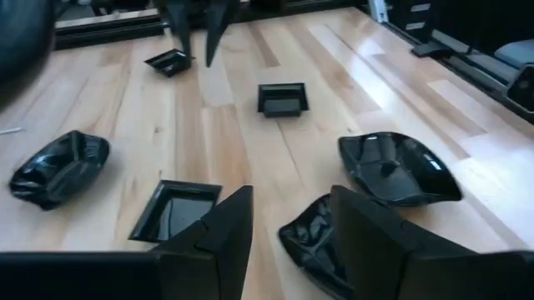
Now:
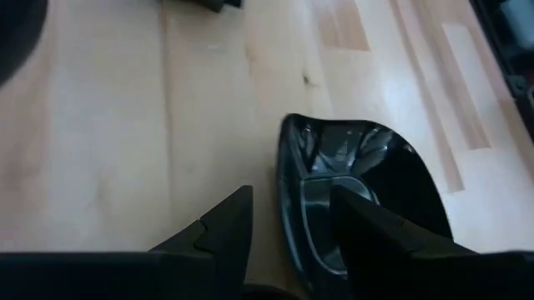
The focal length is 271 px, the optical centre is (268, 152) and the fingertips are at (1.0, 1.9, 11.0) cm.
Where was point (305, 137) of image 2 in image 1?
[353, 145]
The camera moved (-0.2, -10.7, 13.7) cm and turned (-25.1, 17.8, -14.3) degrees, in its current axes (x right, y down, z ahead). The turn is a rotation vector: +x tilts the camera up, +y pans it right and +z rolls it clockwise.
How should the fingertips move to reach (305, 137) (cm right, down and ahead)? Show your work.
Same point in image 1: (353, 145)
Lens distortion: small
Without the rotation = (353, 145) rotated by (25.1, -17.8, 14.3) degrees = (284, 33)
Shift in y = 33 - 137 = -104 px
Pixels from centre = 33 - 152 = -119 px
Depth = (focal length · move down - pixels from centre · move ahead) / shift = (271 · (-10.7) - (-119) · 13.7) / (-104) = (-2899.7 - (-1630.3)) / (-104) = -1269.4 / (-104) = 12.2 cm
Right of the camera = (x - centre x) · depth / focal length = (305 - 268) · 12.2 / 271 = 1.7 cm
Down from the camera = (y - centre y) · depth / focal length = (137 - 152) · 12.2 / 271 = -0.7 cm
From the fingertips = (right, down, depth) - fingertips = (1.7, -0.7, 12.2) - (1.0, 1.9, 11.0) = (0.7, -2.6, 1.2) cm
Would the fingertips close on that exact spot? no
